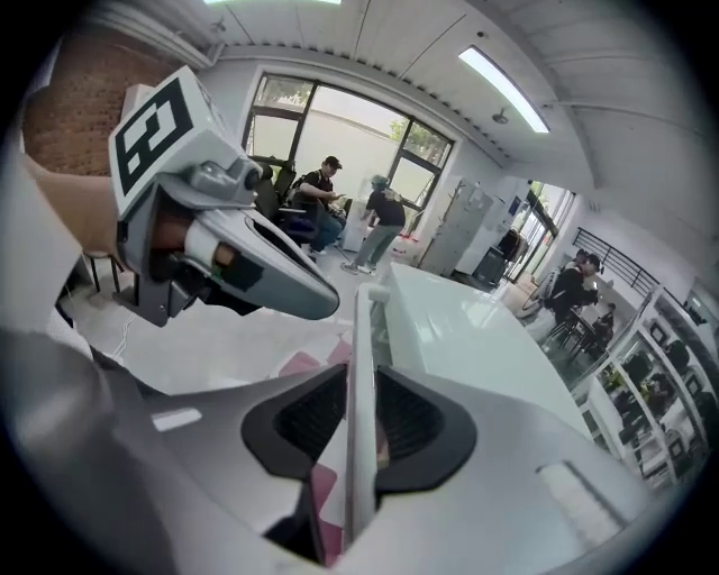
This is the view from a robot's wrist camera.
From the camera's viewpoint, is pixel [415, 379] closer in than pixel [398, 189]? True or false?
true

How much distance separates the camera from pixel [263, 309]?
roughly 1.27 metres

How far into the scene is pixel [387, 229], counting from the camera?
roughly 1.97 metres

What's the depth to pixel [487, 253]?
roughly 3.13 metres

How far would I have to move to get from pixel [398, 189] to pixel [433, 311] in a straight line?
roughly 3.28 metres

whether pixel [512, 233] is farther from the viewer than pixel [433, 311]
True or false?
true

